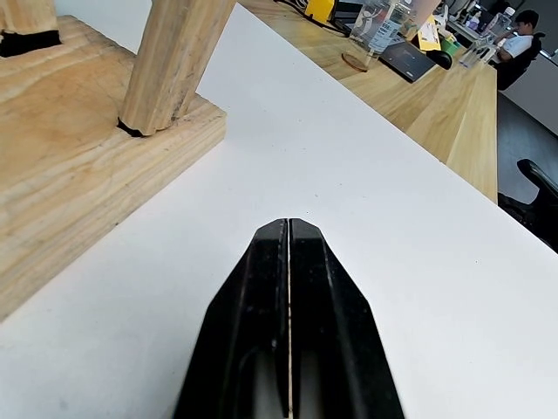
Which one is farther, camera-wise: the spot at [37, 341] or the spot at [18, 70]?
The spot at [18, 70].
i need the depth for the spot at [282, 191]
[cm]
21.3 cm.
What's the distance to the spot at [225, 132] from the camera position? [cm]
22.9 cm.
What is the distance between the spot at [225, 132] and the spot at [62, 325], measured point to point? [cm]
17.4 cm.
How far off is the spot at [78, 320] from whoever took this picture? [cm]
11.1 cm.
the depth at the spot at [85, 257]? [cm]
12.6 cm.
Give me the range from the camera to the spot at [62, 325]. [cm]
10.8 cm.
